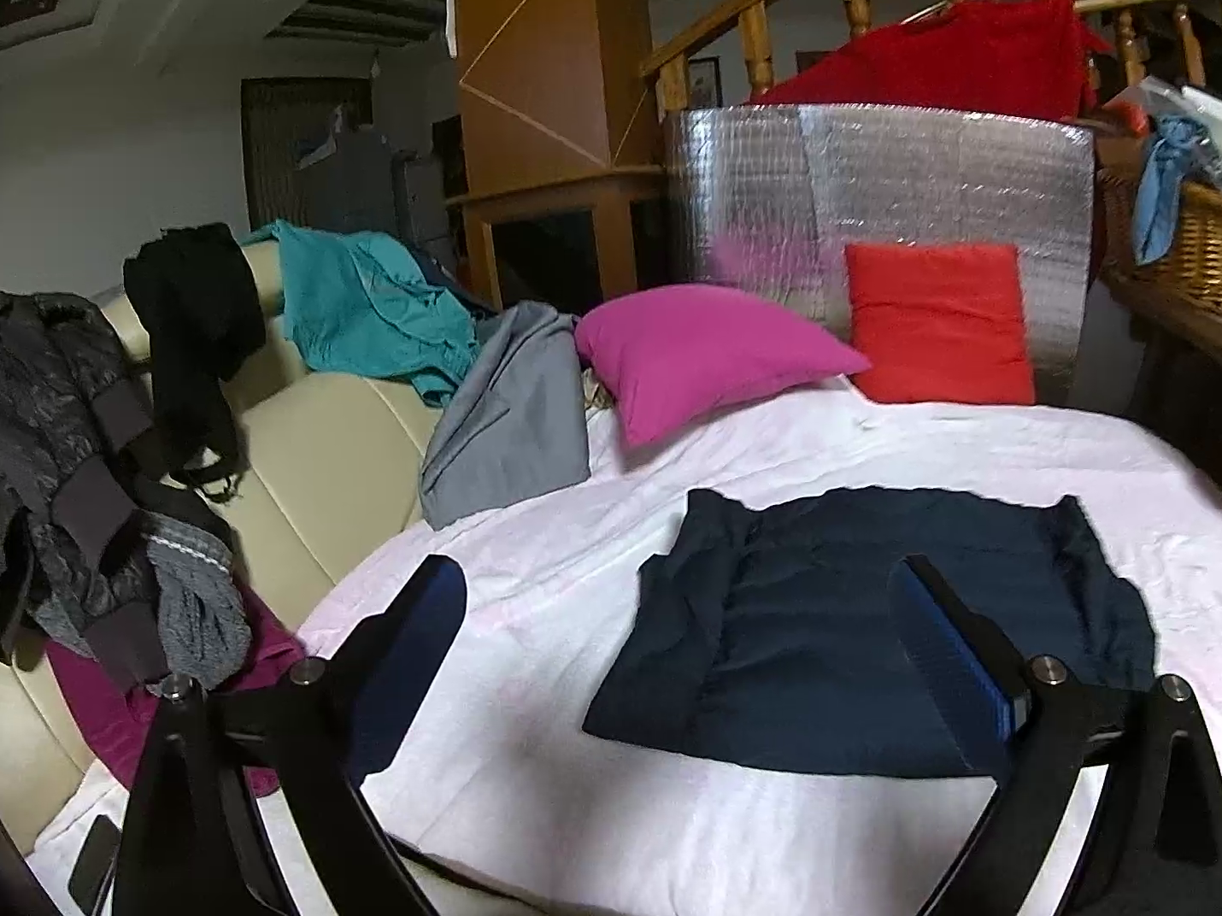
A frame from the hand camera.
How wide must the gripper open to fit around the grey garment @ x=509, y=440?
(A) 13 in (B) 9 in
B
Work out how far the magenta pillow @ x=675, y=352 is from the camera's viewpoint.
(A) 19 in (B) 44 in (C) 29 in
C
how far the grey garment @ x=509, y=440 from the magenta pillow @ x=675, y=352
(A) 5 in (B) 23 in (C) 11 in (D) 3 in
C
